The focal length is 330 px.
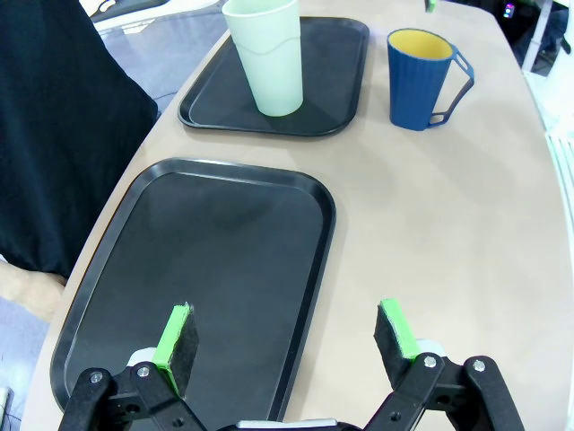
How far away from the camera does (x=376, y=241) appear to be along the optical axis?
1.059 ft

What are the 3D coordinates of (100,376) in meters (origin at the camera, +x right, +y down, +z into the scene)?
(-0.063, 0.052, 0.089)

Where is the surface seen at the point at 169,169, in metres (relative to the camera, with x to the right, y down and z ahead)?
(-0.152, -0.069, 0.404)

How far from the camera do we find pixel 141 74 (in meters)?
2.231

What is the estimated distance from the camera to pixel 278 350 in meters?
0.278

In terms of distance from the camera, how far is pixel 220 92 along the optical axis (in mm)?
480

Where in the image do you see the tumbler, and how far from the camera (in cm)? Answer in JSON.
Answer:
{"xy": [265, 58], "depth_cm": 34.3}

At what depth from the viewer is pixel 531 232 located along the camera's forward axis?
0.299 metres

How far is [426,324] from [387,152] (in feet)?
0.687

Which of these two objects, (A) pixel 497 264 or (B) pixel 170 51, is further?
(B) pixel 170 51

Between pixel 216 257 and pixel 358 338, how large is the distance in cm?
16.4

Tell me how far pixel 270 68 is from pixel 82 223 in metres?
0.332

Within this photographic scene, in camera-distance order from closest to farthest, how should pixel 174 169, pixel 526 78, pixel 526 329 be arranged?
pixel 526 329 → pixel 174 169 → pixel 526 78

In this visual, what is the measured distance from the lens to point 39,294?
0.363 m

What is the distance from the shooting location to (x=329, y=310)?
0.966ft

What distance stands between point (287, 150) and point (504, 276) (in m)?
0.293

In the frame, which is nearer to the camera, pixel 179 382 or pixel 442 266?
pixel 179 382

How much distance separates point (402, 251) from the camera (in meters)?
0.313
